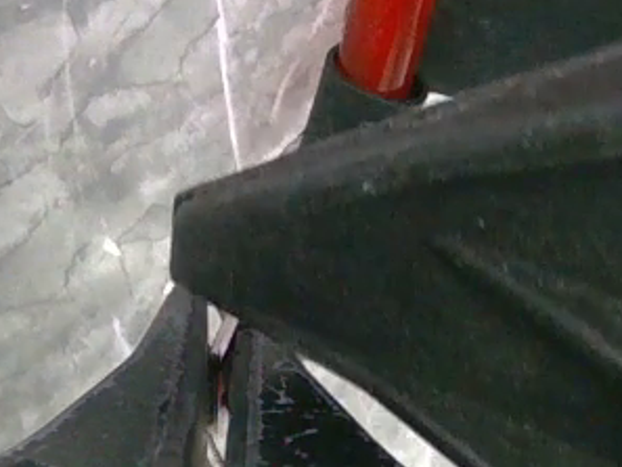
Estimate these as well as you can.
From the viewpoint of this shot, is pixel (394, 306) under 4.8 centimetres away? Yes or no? no
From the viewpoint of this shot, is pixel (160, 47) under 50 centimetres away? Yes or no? yes
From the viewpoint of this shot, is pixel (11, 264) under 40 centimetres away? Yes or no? yes
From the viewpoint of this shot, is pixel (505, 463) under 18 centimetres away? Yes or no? yes
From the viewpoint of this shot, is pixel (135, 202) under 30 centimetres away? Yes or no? yes
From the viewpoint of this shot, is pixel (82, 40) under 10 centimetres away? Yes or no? no
